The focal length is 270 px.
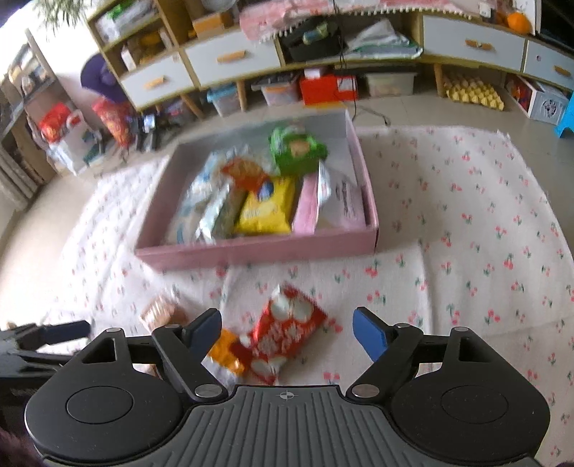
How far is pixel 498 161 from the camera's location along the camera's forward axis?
26.0cm

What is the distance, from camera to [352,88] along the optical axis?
0.906 m

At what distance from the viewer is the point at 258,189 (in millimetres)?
283

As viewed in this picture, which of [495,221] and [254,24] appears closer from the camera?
[495,221]

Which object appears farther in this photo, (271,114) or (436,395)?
(271,114)

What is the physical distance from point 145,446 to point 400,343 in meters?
0.077

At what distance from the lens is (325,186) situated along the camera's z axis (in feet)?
0.794

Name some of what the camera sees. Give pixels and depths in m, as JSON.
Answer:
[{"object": "orange pack", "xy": [224, 354], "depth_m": 0.216}, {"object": "red bag", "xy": [287, 330], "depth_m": 0.209}]

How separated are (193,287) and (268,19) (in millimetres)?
949

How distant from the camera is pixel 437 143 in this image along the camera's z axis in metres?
0.307

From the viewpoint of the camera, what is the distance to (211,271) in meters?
0.275

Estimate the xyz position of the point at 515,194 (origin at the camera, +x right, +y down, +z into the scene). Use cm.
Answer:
(27.3, -6.4, 23.1)

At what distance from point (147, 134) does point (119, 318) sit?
123.0 cm

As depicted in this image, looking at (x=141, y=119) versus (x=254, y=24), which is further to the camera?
(x=141, y=119)

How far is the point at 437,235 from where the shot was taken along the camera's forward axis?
24.1 centimetres

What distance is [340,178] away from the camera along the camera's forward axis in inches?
10.09

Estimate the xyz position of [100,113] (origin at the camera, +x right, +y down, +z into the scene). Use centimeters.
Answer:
(-104.6, -74.9, 108.7)

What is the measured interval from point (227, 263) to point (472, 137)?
1.213ft
